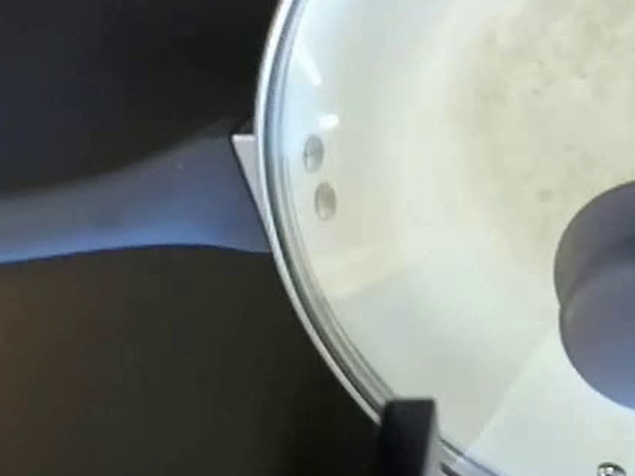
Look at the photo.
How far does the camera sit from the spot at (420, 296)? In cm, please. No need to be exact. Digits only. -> 41
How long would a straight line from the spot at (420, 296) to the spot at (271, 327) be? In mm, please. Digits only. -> 119
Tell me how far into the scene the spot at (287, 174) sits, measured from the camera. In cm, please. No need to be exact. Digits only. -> 36
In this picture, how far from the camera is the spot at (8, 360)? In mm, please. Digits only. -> 599
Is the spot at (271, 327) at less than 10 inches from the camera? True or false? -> False
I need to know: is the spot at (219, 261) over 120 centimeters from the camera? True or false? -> False
